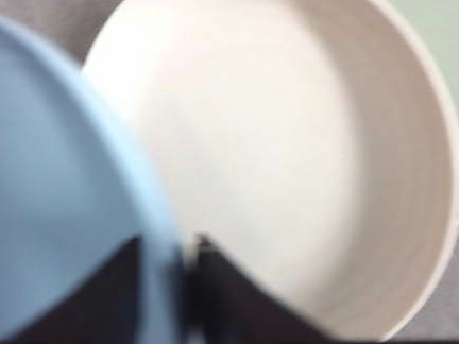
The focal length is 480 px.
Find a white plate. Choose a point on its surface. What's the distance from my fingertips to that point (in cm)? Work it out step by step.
Where the fingertips would meet: pixel (167, 249), depth ≈ 13.3 cm
White plate: pixel (284, 101), depth ≈ 23.5 cm
Ahead = object depth - fingertip depth = 23.5 - 13.3 = 10.2 cm
Right of the fingertips ≈ 5.6 cm
Down from the fingertips ≈ -5.2 cm
Total distance = √(ahead² + right² + down²) = √(10.2² + 5.6² + (-5.2)²) = 12.7 cm
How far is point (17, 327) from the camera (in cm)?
18.8
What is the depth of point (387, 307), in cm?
20.3
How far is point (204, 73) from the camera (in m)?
0.259
